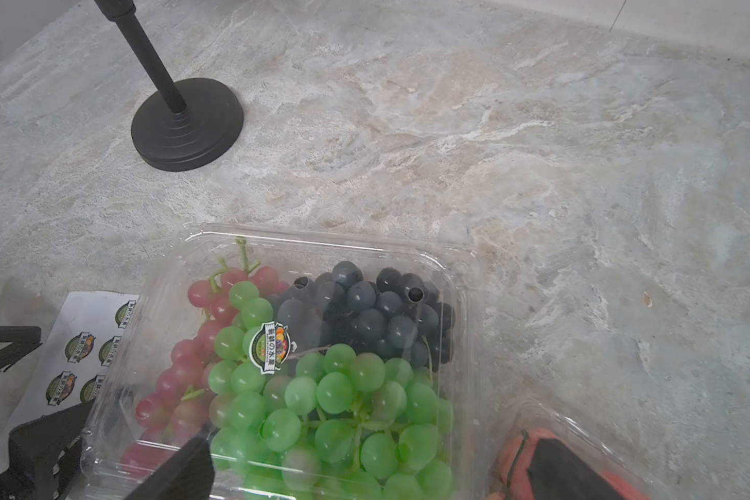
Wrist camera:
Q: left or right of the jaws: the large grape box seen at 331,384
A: left
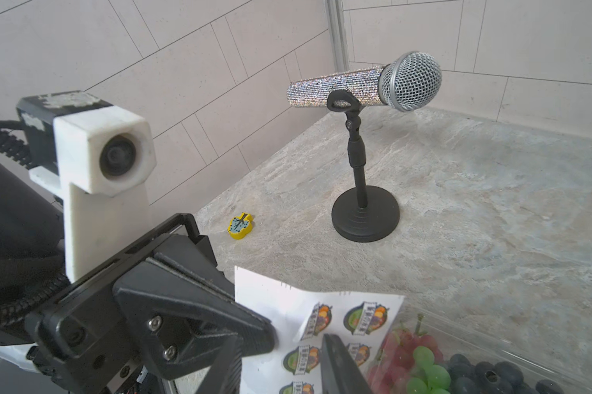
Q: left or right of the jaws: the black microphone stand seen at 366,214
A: right
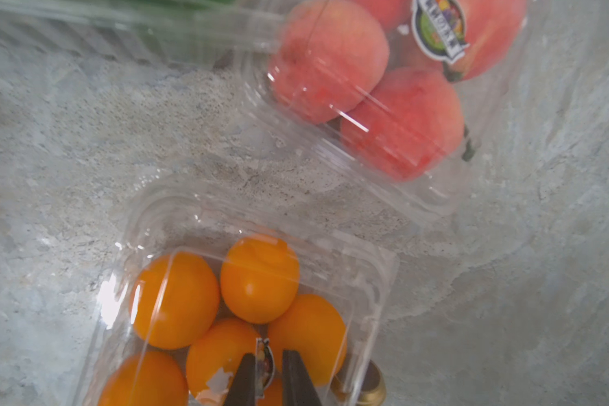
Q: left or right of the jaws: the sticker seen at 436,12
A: right
